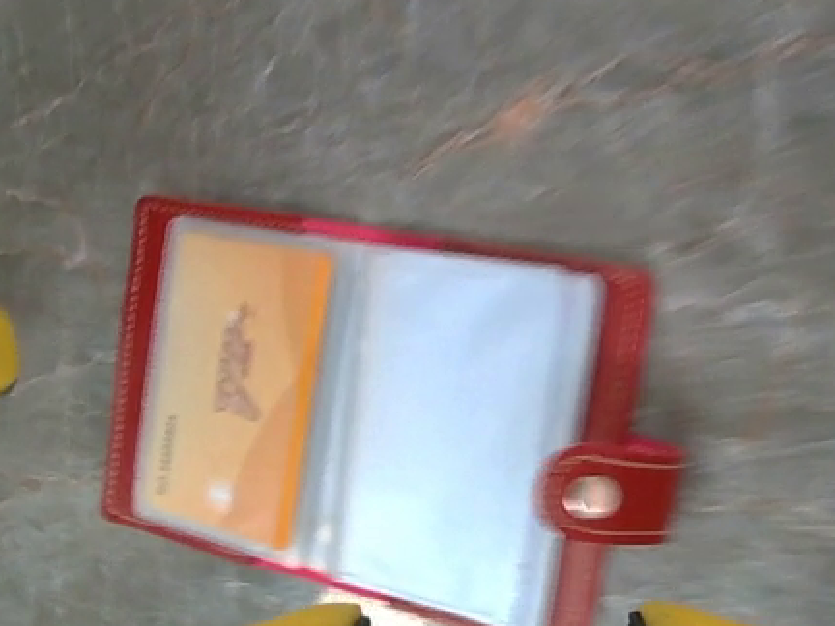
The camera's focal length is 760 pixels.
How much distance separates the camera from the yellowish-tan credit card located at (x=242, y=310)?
0.219 m
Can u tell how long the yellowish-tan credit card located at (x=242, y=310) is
0.089 m
